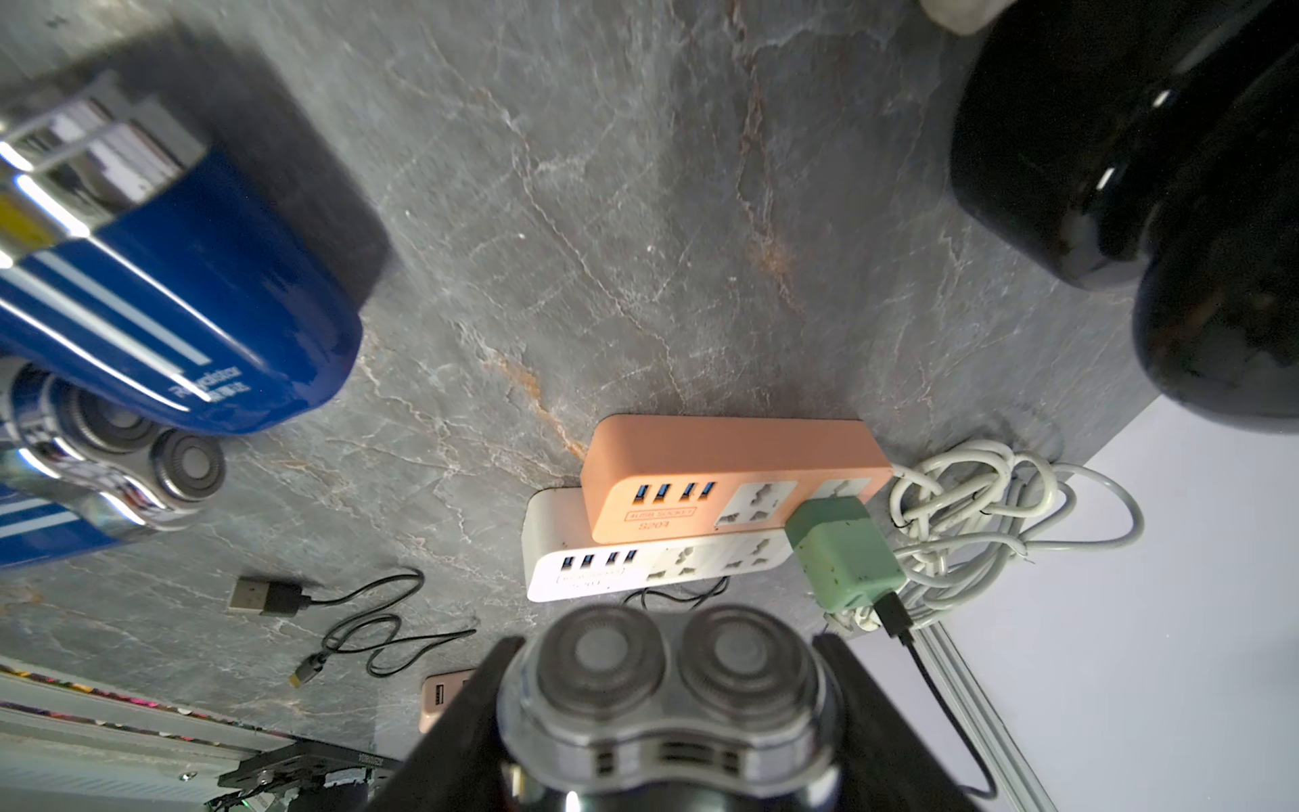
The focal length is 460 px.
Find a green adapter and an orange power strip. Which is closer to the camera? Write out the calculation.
Green adapter: pixel (854, 573), depth: about 21.2 cm
Orange power strip: pixel (678, 478), depth: about 18.5 cm
Comparison: 18.5 < 21.2
Answer: orange power strip
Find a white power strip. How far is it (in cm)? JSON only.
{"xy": [570, 568], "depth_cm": 21.3}
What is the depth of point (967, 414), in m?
0.29
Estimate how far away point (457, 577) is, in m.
0.25
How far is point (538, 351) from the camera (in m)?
0.16
